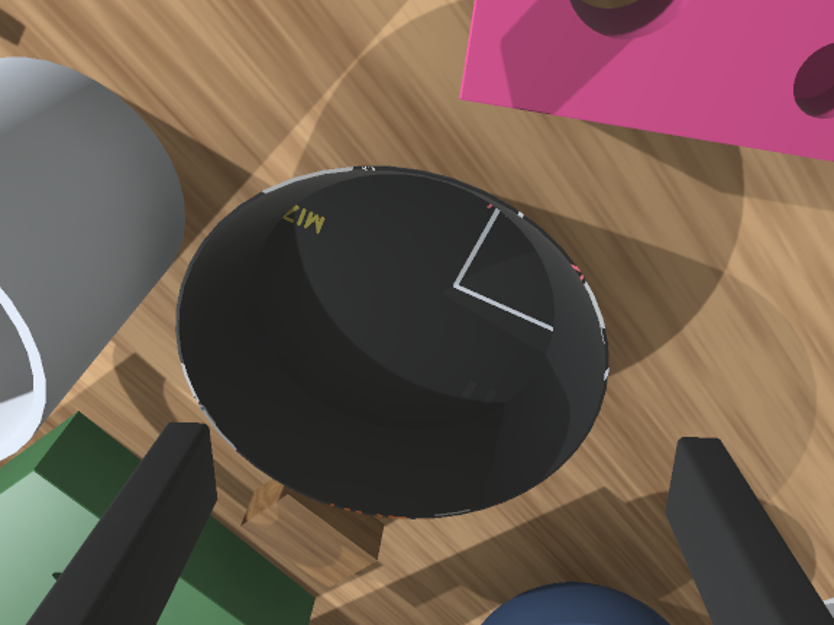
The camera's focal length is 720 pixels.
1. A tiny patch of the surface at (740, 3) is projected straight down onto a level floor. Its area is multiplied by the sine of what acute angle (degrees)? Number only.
90
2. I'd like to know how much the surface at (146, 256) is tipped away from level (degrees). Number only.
90
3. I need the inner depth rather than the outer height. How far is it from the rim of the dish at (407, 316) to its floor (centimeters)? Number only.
3
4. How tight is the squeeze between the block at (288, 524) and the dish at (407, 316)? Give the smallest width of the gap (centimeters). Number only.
3
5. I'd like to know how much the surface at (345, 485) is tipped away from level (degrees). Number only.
68
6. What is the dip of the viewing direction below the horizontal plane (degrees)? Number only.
56
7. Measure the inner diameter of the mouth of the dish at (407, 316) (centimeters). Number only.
14
